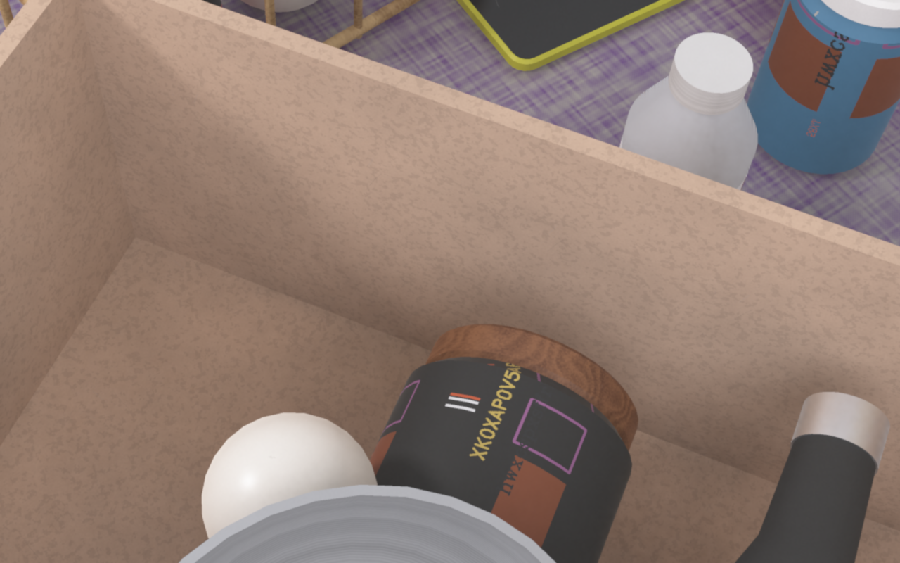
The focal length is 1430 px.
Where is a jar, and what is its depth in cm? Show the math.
Pixel: (515, 435)
Edges: (404, 385), (627, 482)
Size in the image = sqrt((627 - 404)^2 + (482 - 385)^2) = 243 px
Physical size: about 8.7 cm
Depth = focal length * physical size / size in the image = 1430 * 8.7 / 243 = 51.2 cm
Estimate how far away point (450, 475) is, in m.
0.48
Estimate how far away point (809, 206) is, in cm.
68.0
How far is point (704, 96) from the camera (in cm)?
53.8
